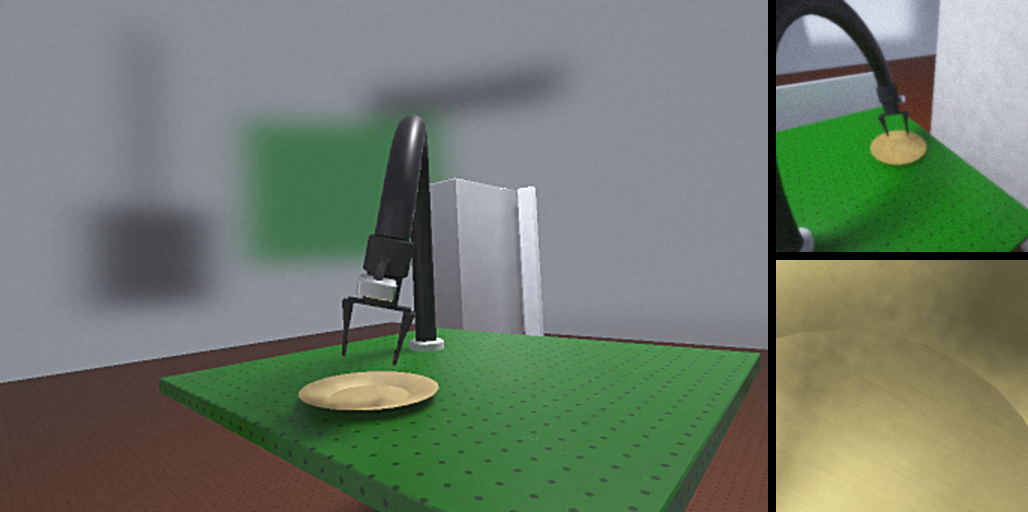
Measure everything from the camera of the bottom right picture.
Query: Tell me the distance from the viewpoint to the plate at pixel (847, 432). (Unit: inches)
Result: 6.4
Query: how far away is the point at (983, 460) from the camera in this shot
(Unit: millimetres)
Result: 172
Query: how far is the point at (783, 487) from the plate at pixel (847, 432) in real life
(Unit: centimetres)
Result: 2.1
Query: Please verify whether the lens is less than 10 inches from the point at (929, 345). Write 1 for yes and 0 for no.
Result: 1
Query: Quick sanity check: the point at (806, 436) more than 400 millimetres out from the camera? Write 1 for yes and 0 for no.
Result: 0
